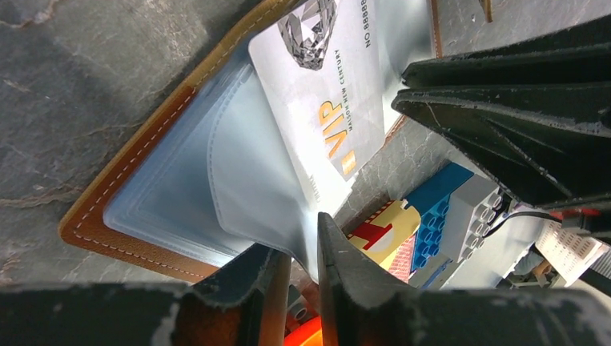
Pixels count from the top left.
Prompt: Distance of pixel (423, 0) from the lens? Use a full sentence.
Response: The camera's distance to pixel (423, 0) comes out to 14.9 cm.

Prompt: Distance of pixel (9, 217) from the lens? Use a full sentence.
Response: The camera's distance to pixel (9, 217) comes out to 9.1 cm.

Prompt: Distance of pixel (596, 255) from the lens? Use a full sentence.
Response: The camera's distance to pixel (596, 255) comes out to 67.5 cm.

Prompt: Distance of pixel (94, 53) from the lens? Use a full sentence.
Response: The camera's distance to pixel (94, 53) comes out to 8.6 cm.

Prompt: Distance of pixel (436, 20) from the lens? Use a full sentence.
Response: The camera's distance to pixel (436, 20) comes out to 16.7 cm.

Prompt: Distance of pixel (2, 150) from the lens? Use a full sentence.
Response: The camera's distance to pixel (2, 150) comes out to 8.3 cm.

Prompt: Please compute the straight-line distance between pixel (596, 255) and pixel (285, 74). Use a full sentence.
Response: Pixel (596, 255) and pixel (285, 74) are 83.3 cm apart.

